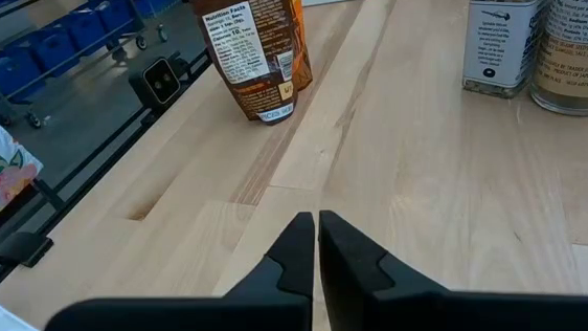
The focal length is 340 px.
(1) Depth estimate for point column 42, row 110, please.
Solution: 2.43 metres
(2) Give the depth of point column 69, row 149 relative to the camera.
Solution: 1.87 metres
(3) Which sits in front relative to the camera, point column 142, row 73 or point column 73, row 118?
Solution: Point column 142, row 73
